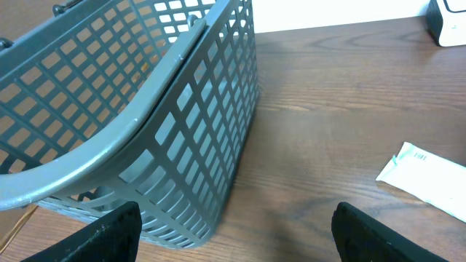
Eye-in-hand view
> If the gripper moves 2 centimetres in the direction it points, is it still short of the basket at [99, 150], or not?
yes
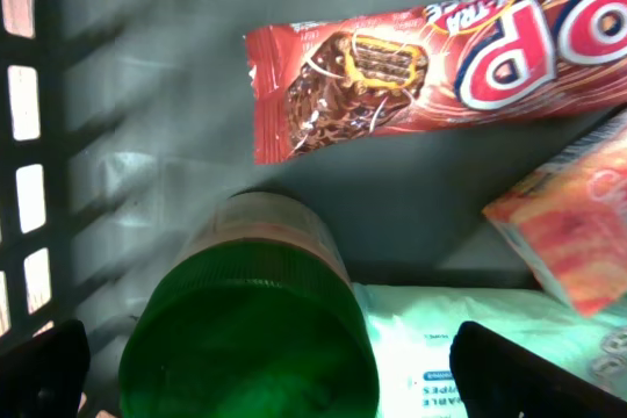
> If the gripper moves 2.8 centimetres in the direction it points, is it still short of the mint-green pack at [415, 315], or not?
yes
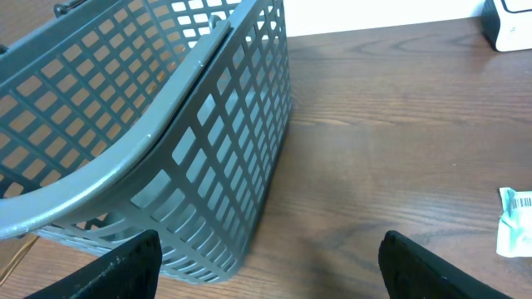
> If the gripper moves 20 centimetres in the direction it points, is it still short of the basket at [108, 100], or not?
yes
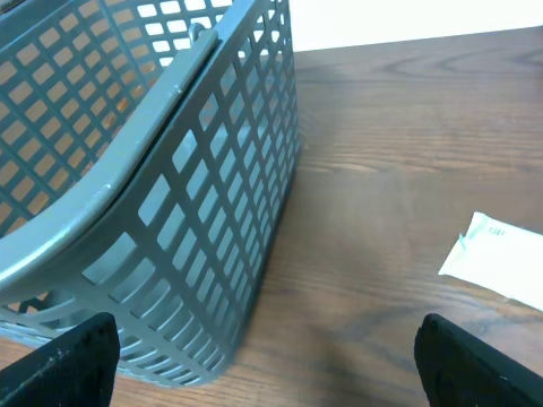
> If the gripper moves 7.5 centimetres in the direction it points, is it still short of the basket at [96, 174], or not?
no
